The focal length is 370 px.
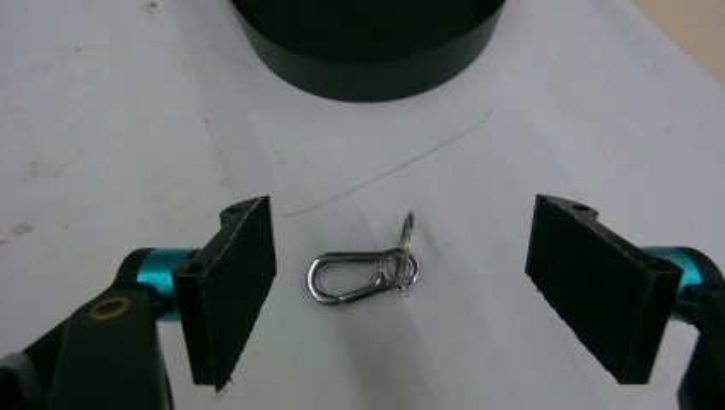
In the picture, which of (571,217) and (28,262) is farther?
(28,262)

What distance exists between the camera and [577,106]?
0.183m

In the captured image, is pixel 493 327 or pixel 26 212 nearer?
pixel 493 327

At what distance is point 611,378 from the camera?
0.463 feet

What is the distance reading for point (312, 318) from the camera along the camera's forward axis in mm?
154

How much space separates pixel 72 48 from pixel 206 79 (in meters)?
0.087

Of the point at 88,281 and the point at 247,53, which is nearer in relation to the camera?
the point at 88,281

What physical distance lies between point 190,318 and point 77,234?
14.6 cm

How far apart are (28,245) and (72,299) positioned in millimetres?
38

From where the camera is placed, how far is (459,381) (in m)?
0.143

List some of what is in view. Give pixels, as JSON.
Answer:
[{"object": "key ring", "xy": [363, 274]}]

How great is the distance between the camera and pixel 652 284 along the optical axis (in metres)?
0.063

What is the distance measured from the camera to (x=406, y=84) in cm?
17.6

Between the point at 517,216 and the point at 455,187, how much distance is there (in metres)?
0.030

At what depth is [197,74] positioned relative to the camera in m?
0.202

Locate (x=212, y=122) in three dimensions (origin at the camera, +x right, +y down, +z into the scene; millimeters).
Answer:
(-76, -43, 190)

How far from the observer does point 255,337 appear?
0.500 ft

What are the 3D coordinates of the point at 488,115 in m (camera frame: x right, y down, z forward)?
(0.063, -0.045, 0.184)
